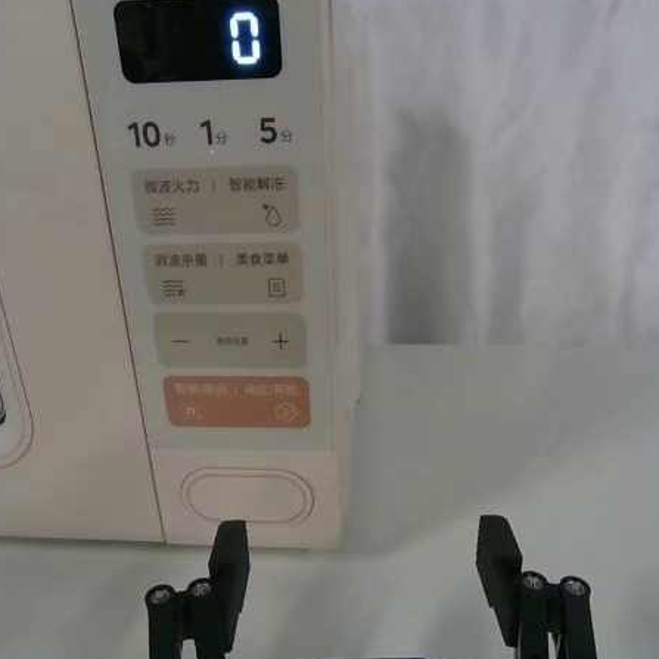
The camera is 202 mm above the work surface.
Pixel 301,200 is 167 mm above the work surface.
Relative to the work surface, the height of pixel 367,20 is 256 mm.
